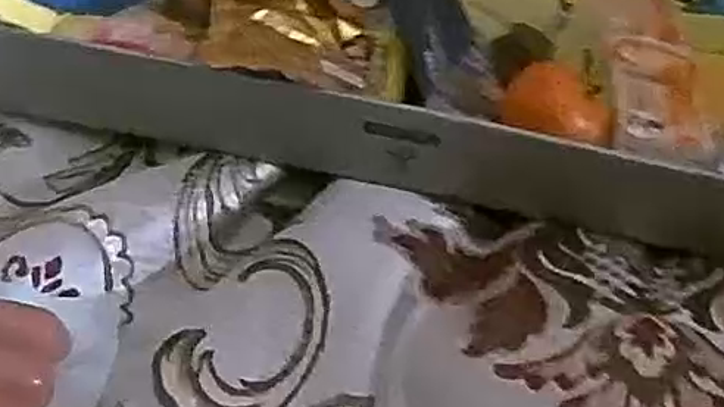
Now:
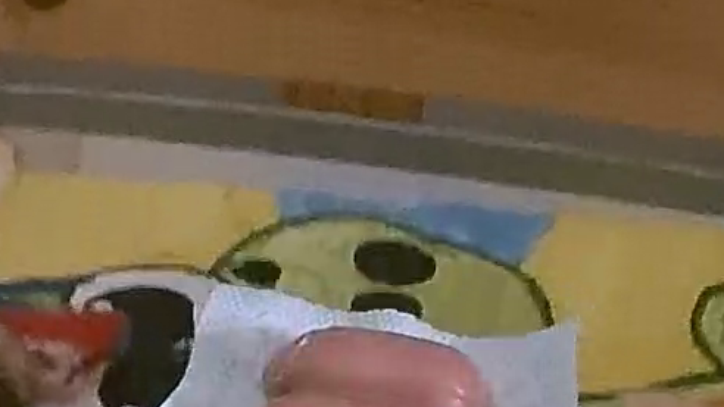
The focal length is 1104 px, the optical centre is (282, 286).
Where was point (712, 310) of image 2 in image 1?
out of view
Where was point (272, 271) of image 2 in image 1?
out of view
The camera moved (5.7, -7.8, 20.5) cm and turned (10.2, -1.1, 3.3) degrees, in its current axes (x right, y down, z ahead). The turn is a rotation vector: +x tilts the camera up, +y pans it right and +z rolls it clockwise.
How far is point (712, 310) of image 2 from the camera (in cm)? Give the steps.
In image 1: out of view, so can't triangulate
Depth ~ 31.1 cm
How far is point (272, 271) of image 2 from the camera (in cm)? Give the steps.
In image 1: out of view, so can't triangulate
Depth ~ 33.0 cm
